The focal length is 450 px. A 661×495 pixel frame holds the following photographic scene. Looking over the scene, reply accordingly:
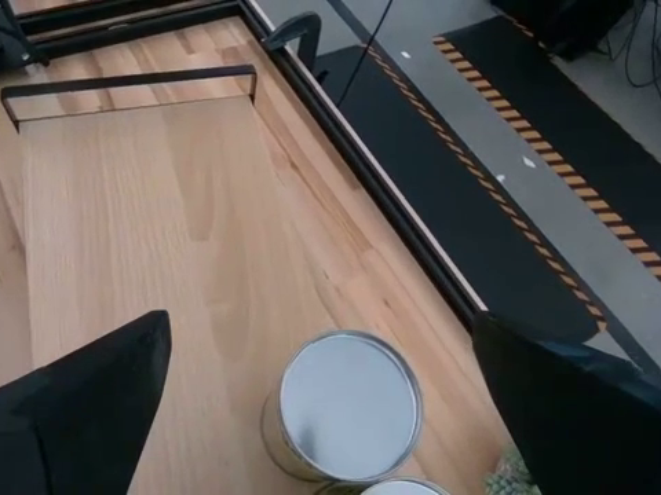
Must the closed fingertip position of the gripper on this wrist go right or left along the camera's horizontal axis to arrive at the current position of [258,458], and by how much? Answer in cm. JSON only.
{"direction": "left", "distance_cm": 4.5}

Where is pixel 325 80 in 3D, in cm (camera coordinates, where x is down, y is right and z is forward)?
(-69.4, -2.4, 186.4)

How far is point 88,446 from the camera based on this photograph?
0.066 metres

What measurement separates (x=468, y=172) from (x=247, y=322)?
161.7 cm

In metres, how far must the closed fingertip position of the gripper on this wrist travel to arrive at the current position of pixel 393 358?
0.125

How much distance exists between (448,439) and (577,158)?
6.005 feet

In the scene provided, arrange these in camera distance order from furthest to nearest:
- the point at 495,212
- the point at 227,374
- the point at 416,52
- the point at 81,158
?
the point at 416,52 → the point at 495,212 → the point at 81,158 → the point at 227,374

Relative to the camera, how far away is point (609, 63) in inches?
91.14

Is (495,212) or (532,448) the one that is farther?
(495,212)

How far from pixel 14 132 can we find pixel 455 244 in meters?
1.368

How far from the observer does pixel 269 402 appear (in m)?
0.283

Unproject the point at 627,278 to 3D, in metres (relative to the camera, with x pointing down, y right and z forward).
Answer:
(0.112, 1.056, 1.699)

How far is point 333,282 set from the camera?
504mm

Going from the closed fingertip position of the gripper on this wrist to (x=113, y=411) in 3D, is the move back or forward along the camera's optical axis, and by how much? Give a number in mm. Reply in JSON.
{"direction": "back", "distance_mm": 36}

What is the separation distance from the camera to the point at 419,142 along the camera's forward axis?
70.78 inches

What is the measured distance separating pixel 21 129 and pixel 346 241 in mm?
343

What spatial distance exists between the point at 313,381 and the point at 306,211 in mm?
348

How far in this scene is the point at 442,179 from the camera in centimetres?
173.2

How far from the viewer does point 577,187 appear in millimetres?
1868

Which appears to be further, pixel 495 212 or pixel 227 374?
pixel 495 212

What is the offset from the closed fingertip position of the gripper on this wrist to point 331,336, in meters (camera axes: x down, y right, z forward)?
(0.025, 0.000, 0.113)

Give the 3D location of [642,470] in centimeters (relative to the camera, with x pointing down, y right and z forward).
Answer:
(3.2, 4.4, 6.8)

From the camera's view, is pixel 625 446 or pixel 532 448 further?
pixel 532 448

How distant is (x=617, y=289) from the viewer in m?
1.666

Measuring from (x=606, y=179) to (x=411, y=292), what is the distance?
5.797 feet

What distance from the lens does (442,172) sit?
174.8 cm

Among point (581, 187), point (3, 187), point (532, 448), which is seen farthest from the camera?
point (581, 187)
